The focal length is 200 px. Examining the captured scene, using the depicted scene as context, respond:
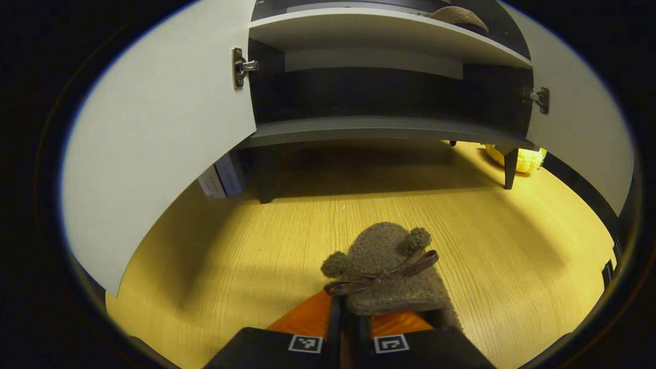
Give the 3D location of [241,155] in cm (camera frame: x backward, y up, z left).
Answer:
(-38.1, 7.1, 18.5)

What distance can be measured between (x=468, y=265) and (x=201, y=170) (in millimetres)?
301

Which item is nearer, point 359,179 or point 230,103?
point 230,103

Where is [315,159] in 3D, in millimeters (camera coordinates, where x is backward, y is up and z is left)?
(-456, 68, 31)

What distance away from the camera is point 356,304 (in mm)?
92

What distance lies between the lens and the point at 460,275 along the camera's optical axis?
15.6 cm

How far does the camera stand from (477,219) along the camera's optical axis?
8.89 inches

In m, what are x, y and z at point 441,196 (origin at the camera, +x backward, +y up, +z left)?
(-0.285, -0.022, -0.190)

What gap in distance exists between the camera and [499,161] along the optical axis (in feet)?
1.148

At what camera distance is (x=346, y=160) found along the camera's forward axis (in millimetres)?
431

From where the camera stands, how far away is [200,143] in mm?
139

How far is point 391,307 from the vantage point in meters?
0.086

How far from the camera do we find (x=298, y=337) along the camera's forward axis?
0.208 feet

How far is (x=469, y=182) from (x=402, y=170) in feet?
0.480

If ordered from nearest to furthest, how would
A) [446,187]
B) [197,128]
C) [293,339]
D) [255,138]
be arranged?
[293,339] → [197,128] → [255,138] → [446,187]

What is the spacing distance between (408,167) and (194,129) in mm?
375

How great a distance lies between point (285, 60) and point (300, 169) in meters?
0.334

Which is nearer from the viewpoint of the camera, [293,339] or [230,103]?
[293,339]

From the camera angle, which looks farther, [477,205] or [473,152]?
[473,152]

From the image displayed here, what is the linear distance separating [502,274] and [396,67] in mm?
542

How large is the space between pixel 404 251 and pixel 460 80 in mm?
570

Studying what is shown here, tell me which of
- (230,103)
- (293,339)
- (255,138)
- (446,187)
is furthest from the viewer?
(446,187)

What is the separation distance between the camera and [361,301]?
0.093 metres
